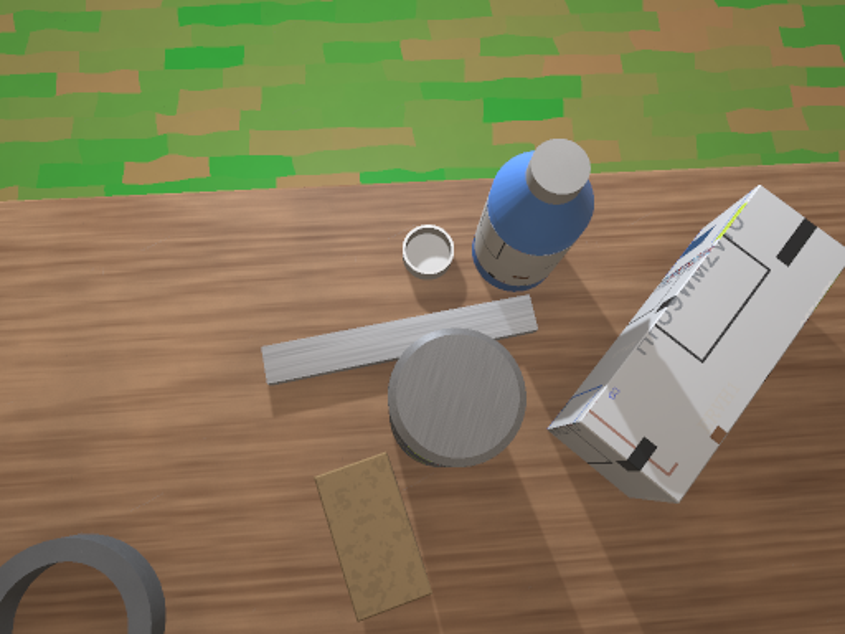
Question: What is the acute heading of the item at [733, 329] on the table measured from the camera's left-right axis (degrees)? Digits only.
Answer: 50

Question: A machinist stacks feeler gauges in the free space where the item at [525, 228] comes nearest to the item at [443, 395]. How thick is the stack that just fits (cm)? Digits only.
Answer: 6

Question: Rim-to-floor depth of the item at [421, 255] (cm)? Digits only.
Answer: 1

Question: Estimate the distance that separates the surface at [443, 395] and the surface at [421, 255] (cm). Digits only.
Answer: 16

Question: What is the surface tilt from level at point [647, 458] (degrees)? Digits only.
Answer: 0

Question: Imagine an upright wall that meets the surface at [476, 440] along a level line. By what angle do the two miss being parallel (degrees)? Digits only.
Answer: 90

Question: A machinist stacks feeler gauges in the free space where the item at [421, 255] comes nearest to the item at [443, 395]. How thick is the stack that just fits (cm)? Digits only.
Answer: 6

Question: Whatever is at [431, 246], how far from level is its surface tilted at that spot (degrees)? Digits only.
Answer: 1

